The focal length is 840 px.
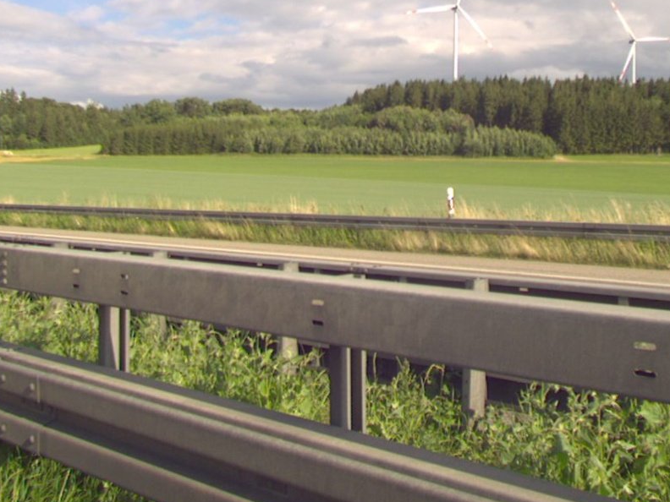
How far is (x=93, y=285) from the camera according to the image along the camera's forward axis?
13720mm

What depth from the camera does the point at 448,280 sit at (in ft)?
45.0

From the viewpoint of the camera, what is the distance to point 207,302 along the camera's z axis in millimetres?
11567

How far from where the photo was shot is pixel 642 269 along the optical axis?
15.3 meters

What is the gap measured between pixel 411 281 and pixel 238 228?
34.7ft

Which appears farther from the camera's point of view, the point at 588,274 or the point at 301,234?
the point at 301,234

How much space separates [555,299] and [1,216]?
8.76m

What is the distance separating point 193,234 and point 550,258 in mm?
11108

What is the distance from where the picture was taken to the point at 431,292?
12.2 meters

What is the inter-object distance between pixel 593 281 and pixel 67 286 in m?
8.38

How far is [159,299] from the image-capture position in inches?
476

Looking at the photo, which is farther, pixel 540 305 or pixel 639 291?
pixel 639 291

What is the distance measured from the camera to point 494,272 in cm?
1453

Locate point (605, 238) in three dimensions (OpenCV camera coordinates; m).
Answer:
(5.19, -0.25, 16.16)

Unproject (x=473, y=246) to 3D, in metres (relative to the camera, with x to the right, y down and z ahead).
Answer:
(2.93, -0.10, 17.86)

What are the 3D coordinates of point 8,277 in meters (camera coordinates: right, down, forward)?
(-5.60, 0.42, 14.71)

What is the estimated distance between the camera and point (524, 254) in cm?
1698

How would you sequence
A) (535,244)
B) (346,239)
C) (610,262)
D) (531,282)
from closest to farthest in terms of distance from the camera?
(531,282) < (610,262) < (535,244) < (346,239)

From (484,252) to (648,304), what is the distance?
699cm

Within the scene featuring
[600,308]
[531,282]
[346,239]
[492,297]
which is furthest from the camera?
[346,239]

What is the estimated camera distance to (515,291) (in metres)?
12.3

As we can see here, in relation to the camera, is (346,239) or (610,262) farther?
(346,239)

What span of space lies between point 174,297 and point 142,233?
45.2ft
